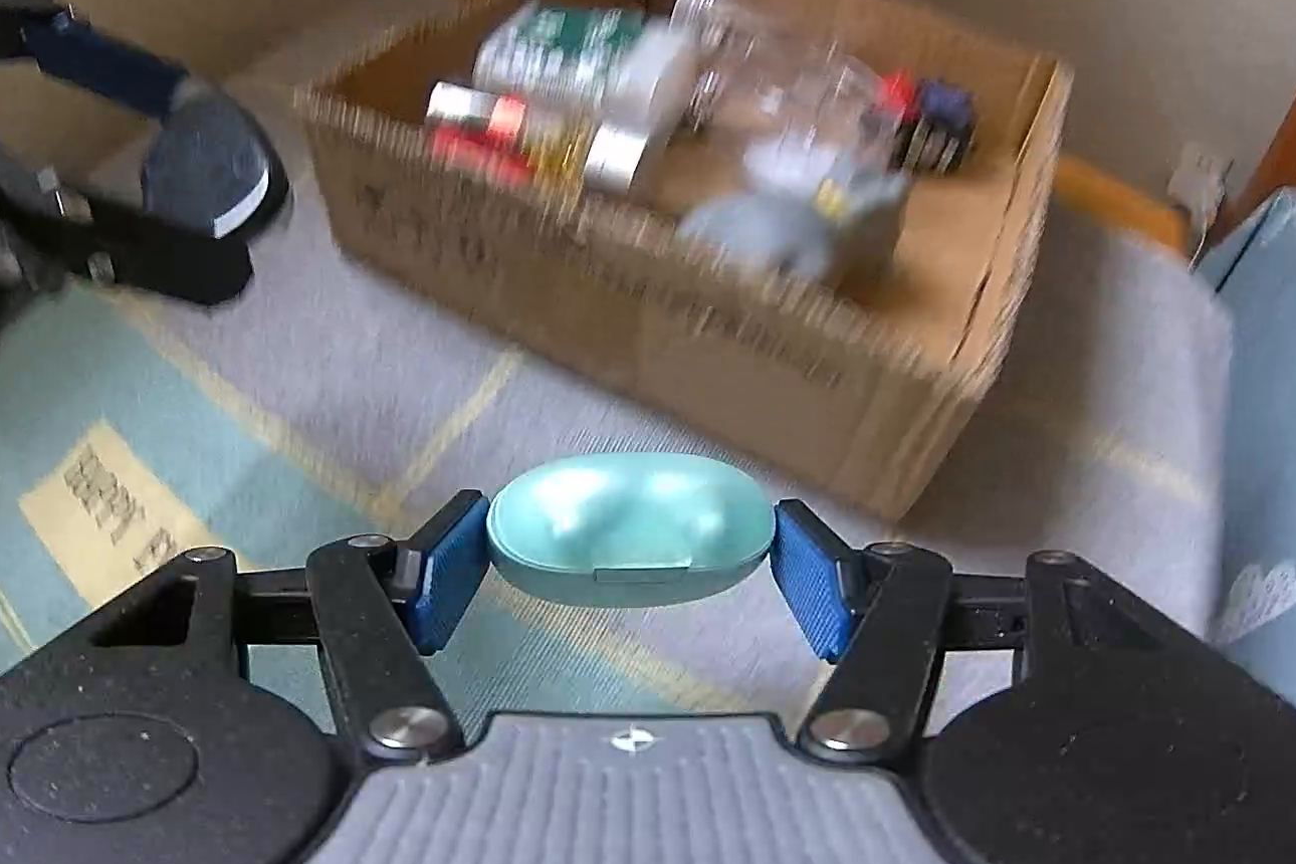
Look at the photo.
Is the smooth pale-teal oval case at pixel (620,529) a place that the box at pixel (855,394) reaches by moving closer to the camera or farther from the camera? closer
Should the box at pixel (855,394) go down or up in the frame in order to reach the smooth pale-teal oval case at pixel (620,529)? down
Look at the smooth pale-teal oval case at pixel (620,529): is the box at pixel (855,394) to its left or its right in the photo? right
